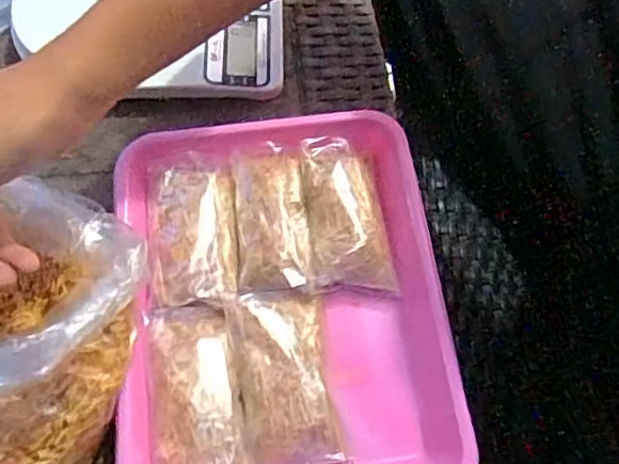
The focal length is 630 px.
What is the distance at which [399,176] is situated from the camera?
1.272 feet

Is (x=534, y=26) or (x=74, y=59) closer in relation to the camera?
(x=74, y=59)

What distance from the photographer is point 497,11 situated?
521 mm

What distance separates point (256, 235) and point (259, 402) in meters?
0.090

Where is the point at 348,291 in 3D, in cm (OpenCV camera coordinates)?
(2.3, 3.4, 37.3)

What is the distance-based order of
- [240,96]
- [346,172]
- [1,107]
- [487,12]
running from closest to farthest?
1. [1,107]
2. [346,172]
3. [240,96]
4. [487,12]

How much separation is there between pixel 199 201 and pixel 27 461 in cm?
15.5

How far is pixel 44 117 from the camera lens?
0.854ft

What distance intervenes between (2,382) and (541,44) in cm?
47.2

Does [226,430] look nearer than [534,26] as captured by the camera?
Yes

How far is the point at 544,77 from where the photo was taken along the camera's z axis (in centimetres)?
53.3

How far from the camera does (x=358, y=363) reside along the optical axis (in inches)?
14.70

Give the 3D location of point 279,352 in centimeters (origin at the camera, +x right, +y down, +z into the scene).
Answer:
(-1.6, 6.4, 34.7)

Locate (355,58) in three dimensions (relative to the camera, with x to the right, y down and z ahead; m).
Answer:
(0.034, -0.125, 0.440)

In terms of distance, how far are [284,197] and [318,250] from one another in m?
0.036

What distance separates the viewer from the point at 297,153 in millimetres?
384

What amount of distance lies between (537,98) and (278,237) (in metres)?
0.301

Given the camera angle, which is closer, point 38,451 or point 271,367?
point 38,451

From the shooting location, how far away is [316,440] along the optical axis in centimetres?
33.6

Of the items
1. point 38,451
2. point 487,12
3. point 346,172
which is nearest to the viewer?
point 38,451

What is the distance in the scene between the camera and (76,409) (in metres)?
0.304

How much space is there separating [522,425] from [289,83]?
0.300m

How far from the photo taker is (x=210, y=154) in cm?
38.4
